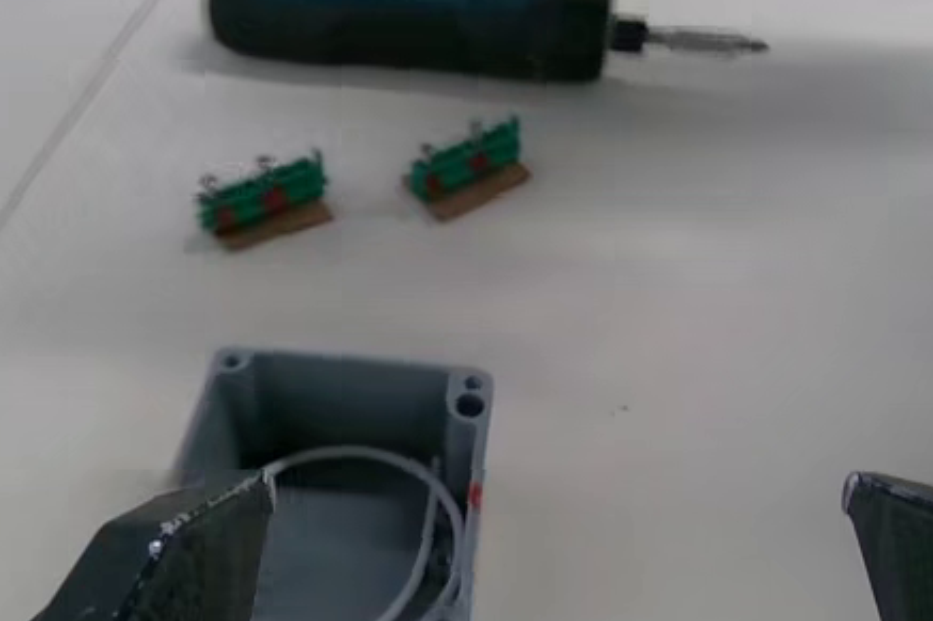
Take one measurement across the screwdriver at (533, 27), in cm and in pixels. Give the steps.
Physical size ≈ 24.4 cm
Opposite edges: (208, 4), (764, 45)
Size in the image = √((764 − 208)² + (45 − 4)²) = 558 px
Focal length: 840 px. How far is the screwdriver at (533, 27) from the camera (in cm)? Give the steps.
Depth = focal length × physical size ÷ size in the image = 840 × 24.4 ÷ 558 = 36.7 cm
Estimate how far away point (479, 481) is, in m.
0.188
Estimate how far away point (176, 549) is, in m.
0.072
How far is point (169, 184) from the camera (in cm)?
31.6
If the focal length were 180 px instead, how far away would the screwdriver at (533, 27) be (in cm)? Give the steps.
Depth = focal length × physical size ÷ size in the image = 180 × 24.4 ÷ 558 = 7.9 cm
